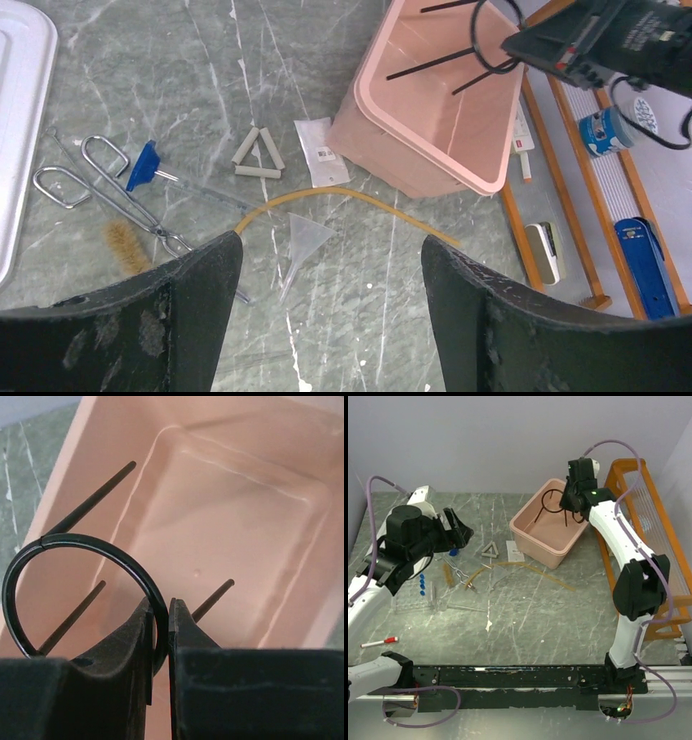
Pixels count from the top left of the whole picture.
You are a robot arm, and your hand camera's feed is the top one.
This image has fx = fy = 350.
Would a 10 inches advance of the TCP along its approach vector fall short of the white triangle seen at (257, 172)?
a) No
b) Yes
a) No
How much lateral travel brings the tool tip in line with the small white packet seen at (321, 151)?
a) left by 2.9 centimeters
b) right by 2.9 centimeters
a) left by 2.9 centimeters
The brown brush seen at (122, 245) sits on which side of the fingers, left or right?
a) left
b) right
a) left
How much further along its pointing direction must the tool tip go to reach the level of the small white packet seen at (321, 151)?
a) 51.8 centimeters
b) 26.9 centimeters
b) 26.9 centimeters
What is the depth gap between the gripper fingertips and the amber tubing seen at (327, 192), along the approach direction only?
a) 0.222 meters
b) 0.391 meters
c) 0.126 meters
a) 0.222 meters
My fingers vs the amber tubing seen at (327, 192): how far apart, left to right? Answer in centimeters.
Left by 2.0 centimeters
